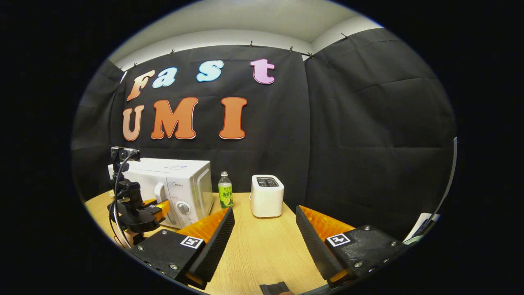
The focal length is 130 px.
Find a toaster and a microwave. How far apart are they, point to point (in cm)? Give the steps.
Toaster: at (266, 196), depth ≈ 46.5 cm
Microwave: at (179, 184), depth ≈ 30.4 cm
Difference in the image plane ≈ 26.3 cm
Depth difference = 46.5 − 30.4 = 16.1 cm
Straight-line distance = √(difference in the image plane² + depth difference²) = √(26.3² + 16.1²) = 30.8 cm
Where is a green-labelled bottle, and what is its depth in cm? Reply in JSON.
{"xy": [224, 194], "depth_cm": 52.8}
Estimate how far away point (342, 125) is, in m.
0.710
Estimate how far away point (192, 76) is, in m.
0.716
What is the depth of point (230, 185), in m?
0.551
